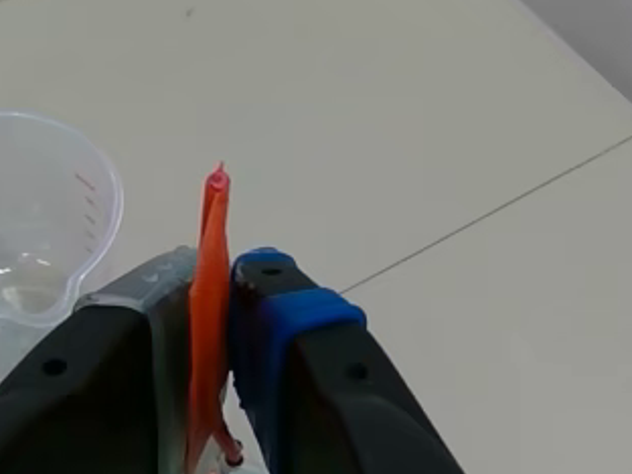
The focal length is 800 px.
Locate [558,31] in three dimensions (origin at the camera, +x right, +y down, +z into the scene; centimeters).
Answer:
(20.6, -17.5, 68.1)

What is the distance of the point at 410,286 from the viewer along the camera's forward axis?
390 millimetres

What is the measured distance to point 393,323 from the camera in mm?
377

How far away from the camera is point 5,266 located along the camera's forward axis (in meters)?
0.35

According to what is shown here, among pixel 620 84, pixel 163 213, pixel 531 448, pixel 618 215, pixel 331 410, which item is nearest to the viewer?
pixel 331 410

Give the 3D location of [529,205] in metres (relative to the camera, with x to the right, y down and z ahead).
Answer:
(0.115, -0.017, 0.429)

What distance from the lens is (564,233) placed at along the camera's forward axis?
423mm

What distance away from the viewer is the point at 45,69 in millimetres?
429

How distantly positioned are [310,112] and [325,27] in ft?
0.23

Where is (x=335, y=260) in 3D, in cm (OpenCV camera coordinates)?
(0.9, 1.2, 39.2)

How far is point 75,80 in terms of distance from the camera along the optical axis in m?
0.43

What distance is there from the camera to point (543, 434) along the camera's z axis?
35.7cm

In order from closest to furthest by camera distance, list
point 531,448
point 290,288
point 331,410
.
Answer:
point 331,410, point 290,288, point 531,448

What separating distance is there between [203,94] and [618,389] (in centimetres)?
26.3

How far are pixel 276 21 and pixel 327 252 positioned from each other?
16.4 cm

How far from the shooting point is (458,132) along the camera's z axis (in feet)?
1.48

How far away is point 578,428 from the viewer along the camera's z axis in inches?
14.20

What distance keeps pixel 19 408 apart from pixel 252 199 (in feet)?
1.07

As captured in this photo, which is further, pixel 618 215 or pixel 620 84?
pixel 620 84

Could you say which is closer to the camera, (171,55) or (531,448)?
(531,448)

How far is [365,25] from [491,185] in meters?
0.13

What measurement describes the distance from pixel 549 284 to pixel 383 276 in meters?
0.09
